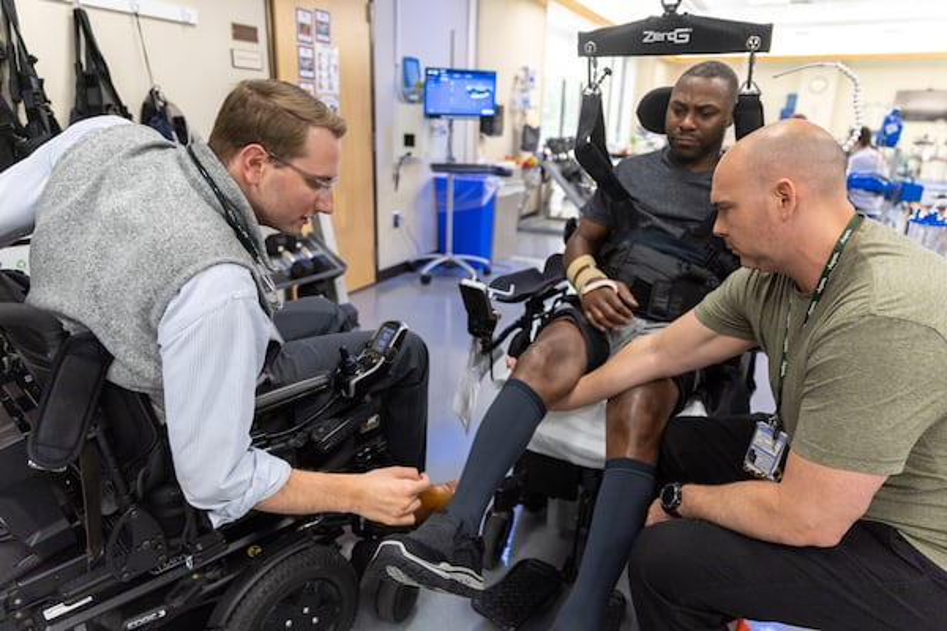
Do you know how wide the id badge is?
0.07 m
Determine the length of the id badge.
0.12 m
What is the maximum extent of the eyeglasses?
0.15 m
